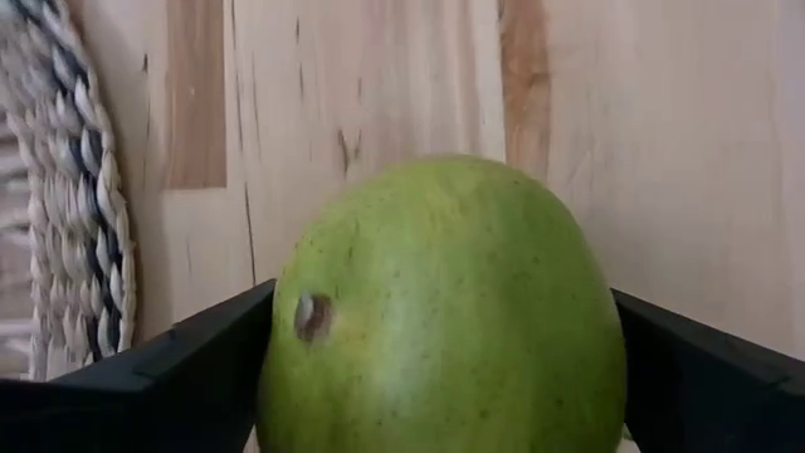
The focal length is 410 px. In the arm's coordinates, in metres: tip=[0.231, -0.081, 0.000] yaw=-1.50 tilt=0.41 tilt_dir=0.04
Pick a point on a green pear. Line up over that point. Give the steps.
Green pear: pixel (439, 313)
Where the gripper would land: (442, 301)
Gap right in the picture ≈ -0.005 m
Gap up in the picture ≈ 0.003 m
Picture right, in the arm's axes = (cos(yaw), sin(yaw)) = (cos(-1.50), sin(-1.50)) = (0.071, -0.997)
Picture up, in the arm's axes = (-sin(yaw), cos(yaw)) = (0.997, 0.071)
Move = gap right * picture right + gap up * picture up = -0.005 * (0.071, -0.997) + 0.003 * (0.997, 0.071) = (0.003, 0.005) m
Target = tip + move = (0.231, -0.081) + (0.003, 0.005) = (0.234, -0.076) m
Distance to move = sqrt(0.003^2 + 0.005^2) = 0.006 m
Lined up to begin with (within 0.02 m)? 0.006 < 0.02, so yes
